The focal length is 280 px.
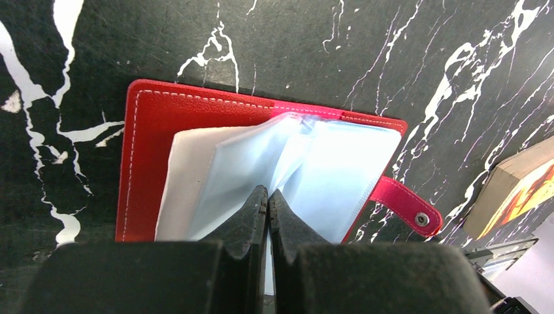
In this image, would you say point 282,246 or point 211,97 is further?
point 211,97

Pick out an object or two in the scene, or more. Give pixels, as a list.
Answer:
- clear inner sleeves [340,169]

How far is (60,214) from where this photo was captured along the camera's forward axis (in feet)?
0.384

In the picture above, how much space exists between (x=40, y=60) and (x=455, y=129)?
0.807 feet

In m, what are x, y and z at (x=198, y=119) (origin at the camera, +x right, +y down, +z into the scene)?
(-0.031, -0.017, 0.117)

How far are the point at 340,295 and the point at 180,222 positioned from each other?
0.407 ft

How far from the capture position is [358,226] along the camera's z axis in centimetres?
23.1

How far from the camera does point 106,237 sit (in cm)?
13.3

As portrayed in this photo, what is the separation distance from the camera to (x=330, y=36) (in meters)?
0.125

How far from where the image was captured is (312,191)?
0.540 ft

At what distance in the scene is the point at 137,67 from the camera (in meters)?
0.099

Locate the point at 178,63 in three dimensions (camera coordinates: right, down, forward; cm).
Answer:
(-3.5, -3.6, 10.4)

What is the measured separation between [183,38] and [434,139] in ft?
0.617

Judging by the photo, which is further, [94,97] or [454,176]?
[454,176]

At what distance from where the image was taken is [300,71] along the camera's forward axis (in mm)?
128

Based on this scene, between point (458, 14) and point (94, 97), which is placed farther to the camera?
point (458, 14)

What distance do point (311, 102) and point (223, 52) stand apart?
0.168ft

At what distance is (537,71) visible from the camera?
217 millimetres
